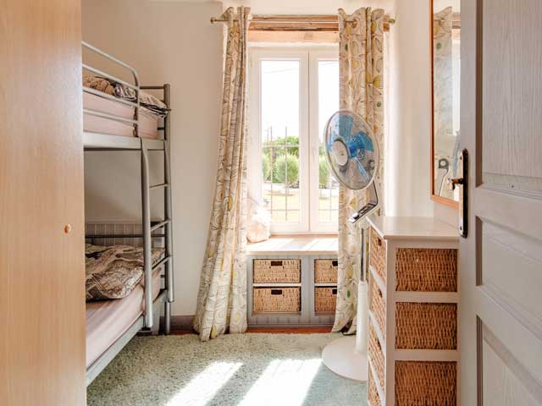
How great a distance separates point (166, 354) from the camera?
95.7 inches

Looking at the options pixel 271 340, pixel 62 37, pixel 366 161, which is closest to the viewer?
pixel 62 37

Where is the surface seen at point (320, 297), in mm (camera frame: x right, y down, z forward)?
(368, 700, 2852)

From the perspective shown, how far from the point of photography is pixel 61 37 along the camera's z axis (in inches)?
43.3

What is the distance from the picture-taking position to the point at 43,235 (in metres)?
1.00

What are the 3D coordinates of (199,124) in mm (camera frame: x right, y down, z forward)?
(-531, -581, 2852)

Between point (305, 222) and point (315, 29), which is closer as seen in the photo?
point (315, 29)

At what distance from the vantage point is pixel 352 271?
2.72 m

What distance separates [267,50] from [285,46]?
0.16m

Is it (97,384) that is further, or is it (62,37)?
(97,384)

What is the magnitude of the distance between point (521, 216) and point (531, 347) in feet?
0.81

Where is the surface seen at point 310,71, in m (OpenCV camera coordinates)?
(0.33, -1.10, 3.21)

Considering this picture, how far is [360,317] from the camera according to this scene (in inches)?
90.6

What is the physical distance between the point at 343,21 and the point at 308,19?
258mm

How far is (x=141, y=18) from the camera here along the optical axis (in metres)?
2.83

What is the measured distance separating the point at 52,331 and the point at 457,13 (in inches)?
74.2

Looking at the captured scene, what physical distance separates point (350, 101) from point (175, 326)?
2.07 metres

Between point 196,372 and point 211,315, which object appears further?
point 211,315

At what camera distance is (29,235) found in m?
0.94

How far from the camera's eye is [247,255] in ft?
9.20

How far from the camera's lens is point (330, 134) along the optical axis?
84.6 inches

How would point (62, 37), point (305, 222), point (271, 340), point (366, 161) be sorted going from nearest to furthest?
point (62, 37) < point (366, 161) < point (271, 340) < point (305, 222)

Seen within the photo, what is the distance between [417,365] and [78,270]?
1.19 meters
